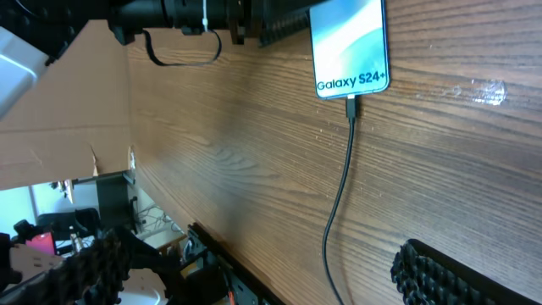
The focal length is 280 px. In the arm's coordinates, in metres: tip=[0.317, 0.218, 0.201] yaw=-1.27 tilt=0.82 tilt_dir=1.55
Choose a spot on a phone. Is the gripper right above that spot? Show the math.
Phone: at (349, 39)
Spot straight below the gripper: (441, 159)
Gap right in the image ≈ -0.092 m
Gap up in the image ≈ 0.110 m
Image right, in the arm's axes = (cos(yaw), sin(yaw)) = (cos(-1.27), sin(-1.27)) = (0.296, -0.955)
Image up, in the arm's axes = (-sin(yaw), cos(yaw)) = (0.955, 0.296)
Move = gap right × image right + gap up × image up = -0.092 × (0.296, -0.955) + 0.110 × (0.955, 0.296) = (0.078, 0.120) m
Target = tip + move = (0.317, 0.218) + (0.078, 0.120) = (0.395, 0.338) m
Distance to move = √(0.078² + 0.120²) = 0.143 m
Lined up (within 0.02 m)? 0.143 ≥ 0.02, so no
